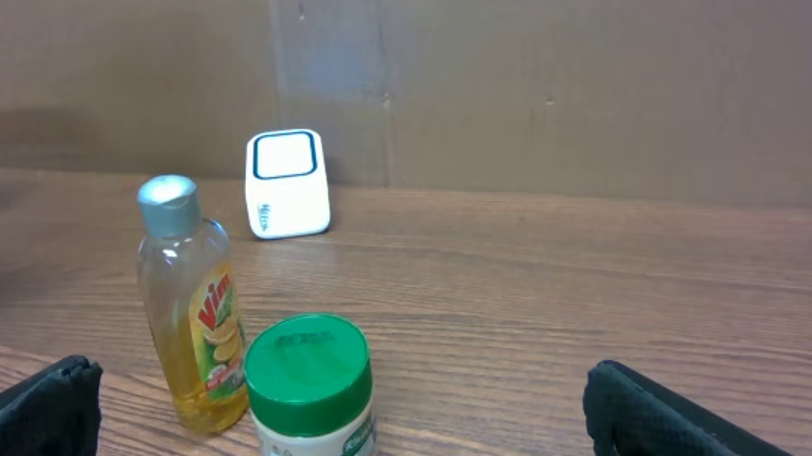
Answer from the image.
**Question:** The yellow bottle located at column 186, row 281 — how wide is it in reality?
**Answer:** Probably around 4.9 cm.

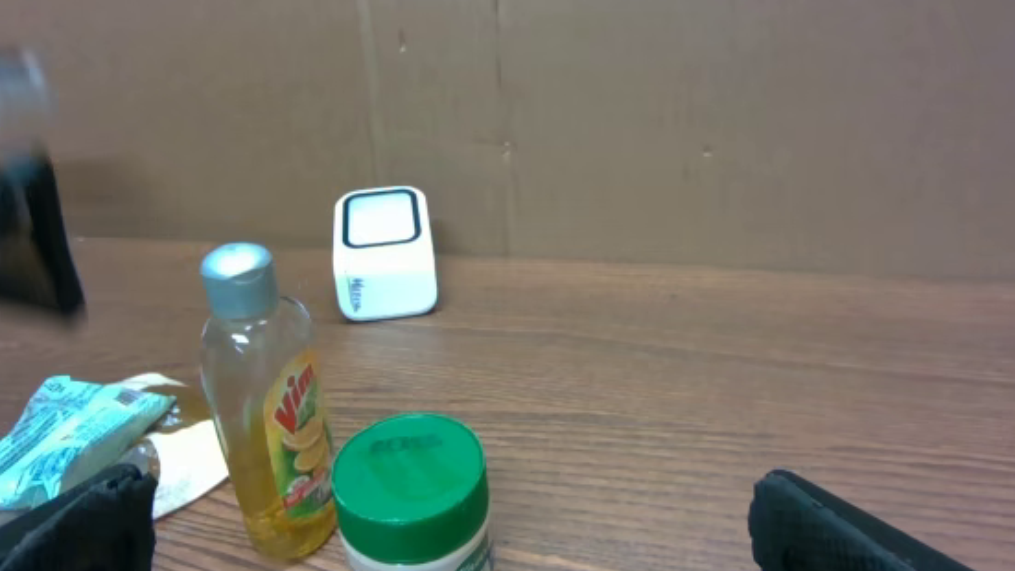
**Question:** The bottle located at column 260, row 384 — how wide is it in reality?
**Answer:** Probably around 5.0 cm.

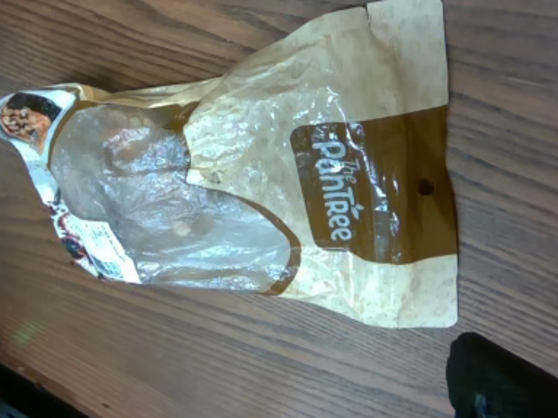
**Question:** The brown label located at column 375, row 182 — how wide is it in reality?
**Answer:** Probably around 6.2 cm.

